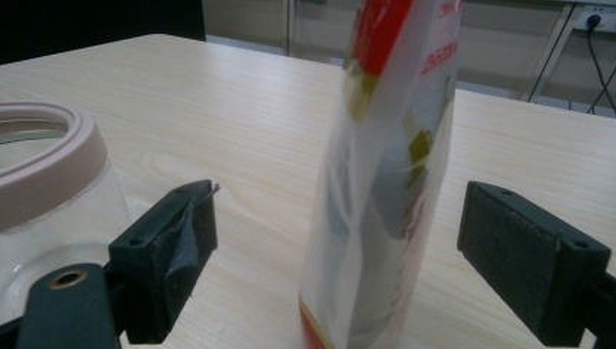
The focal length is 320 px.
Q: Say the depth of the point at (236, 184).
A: 25.2 centimetres
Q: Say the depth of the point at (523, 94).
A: 131.5 centimetres
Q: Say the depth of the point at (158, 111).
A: 35.5 centimetres
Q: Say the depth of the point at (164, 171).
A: 26.3 centimetres
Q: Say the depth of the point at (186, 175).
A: 25.9 centimetres
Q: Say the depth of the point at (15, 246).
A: 10.6 centimetres
